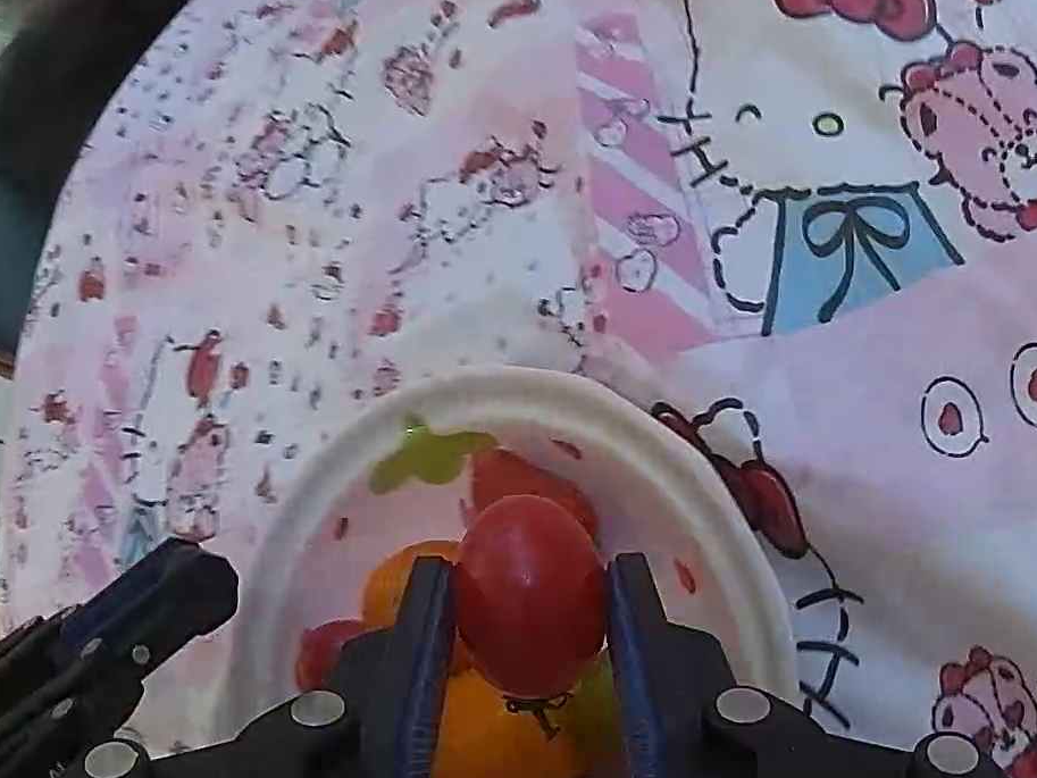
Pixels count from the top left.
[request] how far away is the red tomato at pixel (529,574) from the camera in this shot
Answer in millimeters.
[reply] 109 millimeters
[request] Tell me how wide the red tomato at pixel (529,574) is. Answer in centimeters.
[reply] 2.5 centimeters
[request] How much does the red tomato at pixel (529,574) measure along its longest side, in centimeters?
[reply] 3.5 centimeters
